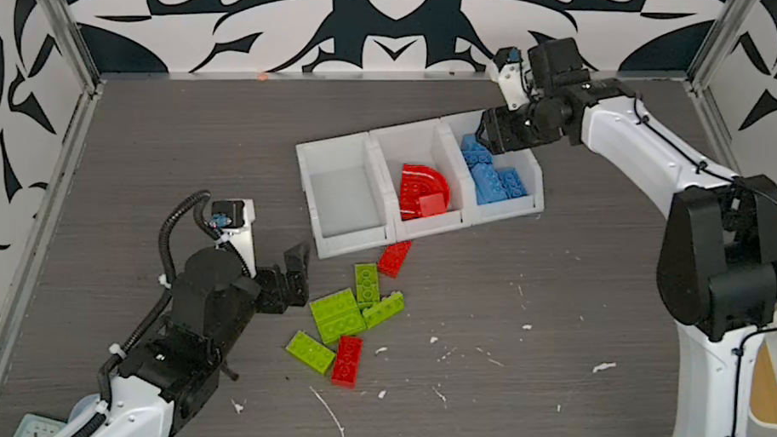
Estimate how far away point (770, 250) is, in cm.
57.3
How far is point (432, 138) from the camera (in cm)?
108.1
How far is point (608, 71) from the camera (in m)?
1.29
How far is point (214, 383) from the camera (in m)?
0.65
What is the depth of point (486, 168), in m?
1.04
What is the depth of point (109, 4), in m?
1.16
